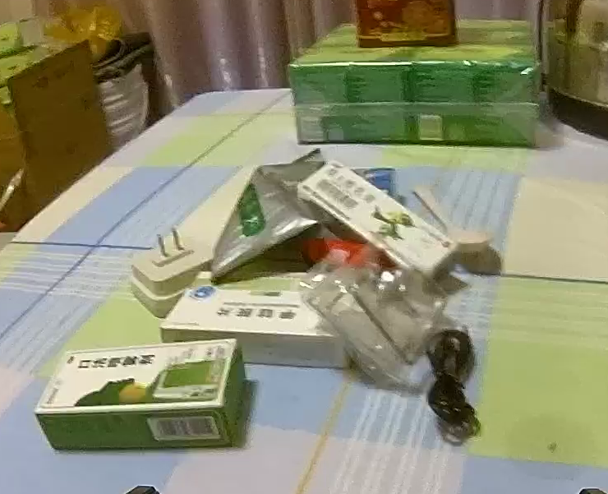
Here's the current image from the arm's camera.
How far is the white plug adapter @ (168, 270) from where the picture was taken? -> Around 17.4 in.
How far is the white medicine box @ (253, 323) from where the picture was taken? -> Around 14.5 in.
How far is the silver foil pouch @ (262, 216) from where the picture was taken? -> Around 17.5 in.
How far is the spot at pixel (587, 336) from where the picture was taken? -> Around 13.7 in.
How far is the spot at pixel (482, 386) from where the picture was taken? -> Around 12.9 in.
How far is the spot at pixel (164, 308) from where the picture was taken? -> Around 17.1 in.
